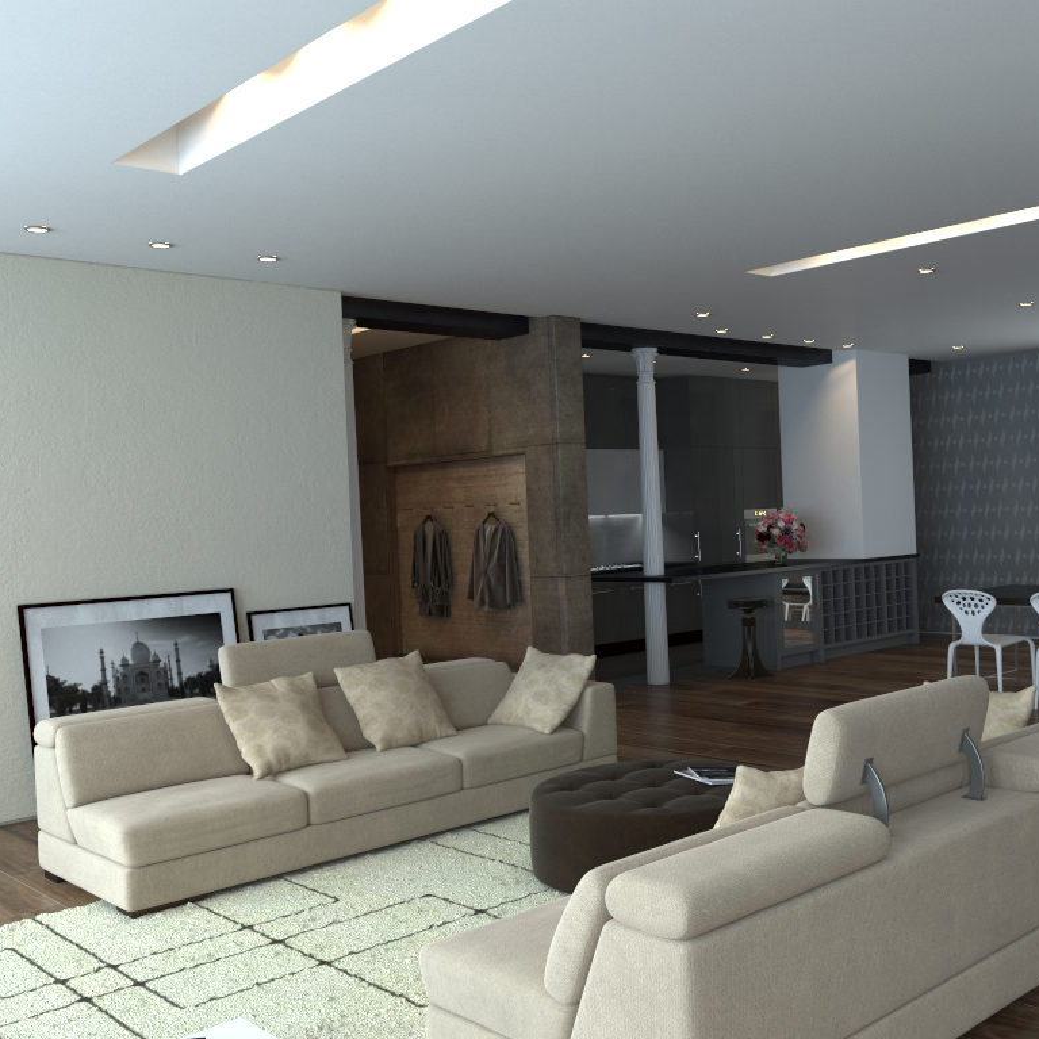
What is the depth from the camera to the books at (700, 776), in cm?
502.8
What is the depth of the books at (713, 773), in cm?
503.3
